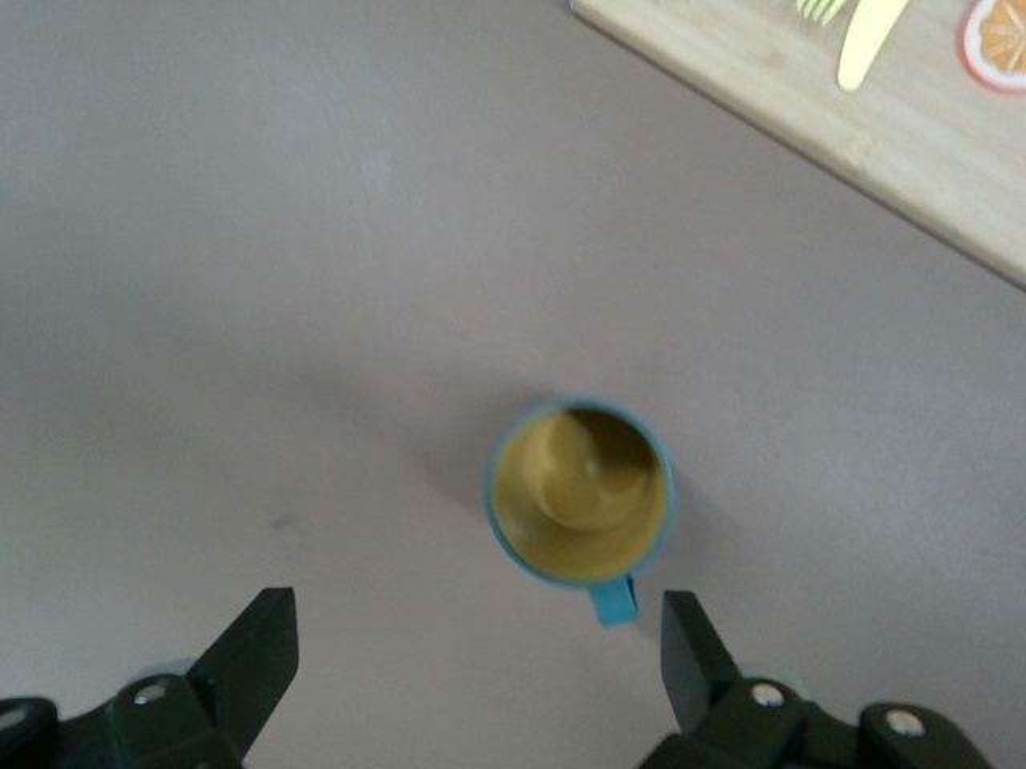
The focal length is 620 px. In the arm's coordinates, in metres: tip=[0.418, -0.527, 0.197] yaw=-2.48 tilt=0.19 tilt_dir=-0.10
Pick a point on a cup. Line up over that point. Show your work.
Cup: at (579, 484)
Going straight down, the gripper lands at: (548, 515)
Gap right in the image ≈ 0.018 m
Gap up in the image ≈ 0.016 m
Image right, in the arm's axes = (cos(yaw), sin(yaw)) = (cos(-2.48), sin(-2.48)) = (-0.789, -0.614)
Image up, in the arm's axes = (-sin(yaw), cos(yaw)) = (0.614, -0.789)
Move = gap right · image right + gap up · image up = 0.018 · (-0.789, -0.614) + 0.016 · (0.614, -0.789) = (-0.004, -0.024) m
Goal = tip + move = (0.418, -0.527) + (-0.004, -0.024) = (0.414, -0.551) m
Length of the move = √((-0.004)² + (-0.024)²) = 0.024 m
Lined up before moving (within 0.02 m)? 0.024 ≥ 0.02, so no
